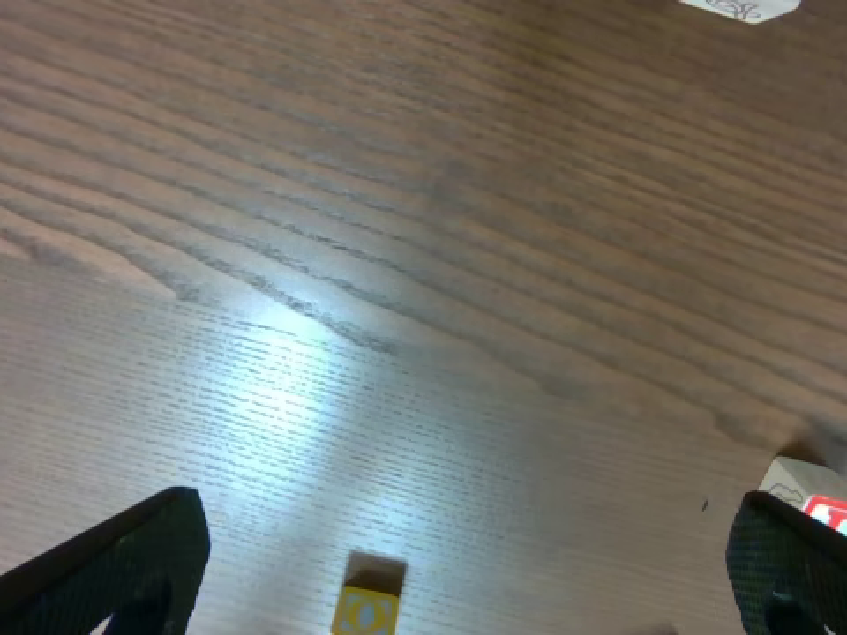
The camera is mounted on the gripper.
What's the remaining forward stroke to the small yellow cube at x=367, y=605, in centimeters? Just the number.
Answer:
11.9
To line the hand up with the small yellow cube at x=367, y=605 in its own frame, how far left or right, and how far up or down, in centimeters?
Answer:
4.6 left / 17.9 down
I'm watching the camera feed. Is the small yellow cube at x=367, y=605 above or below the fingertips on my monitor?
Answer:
below
